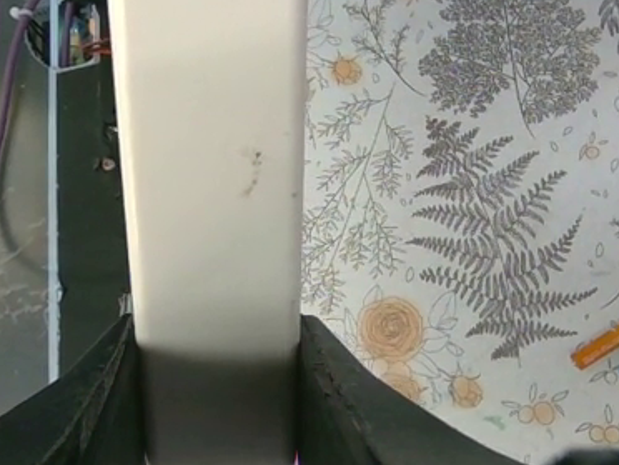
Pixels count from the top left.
**Is the spot at pixel (400, 32) further away from the camera than the spot at pixel (207, 194)?**
Yes

**which one closer to camera, the spot at pixel (82, 190) or the spot at pixel (105, 445)?**
The spot at pixel (105, 445)

**From where the camera sits, does the spot at pixel (45, 49) lie nearer than the spot at pixel (165, 62)?**
No

**Is the spot at pixel (325, 419) out past 20 centimetres from the camera?**
No

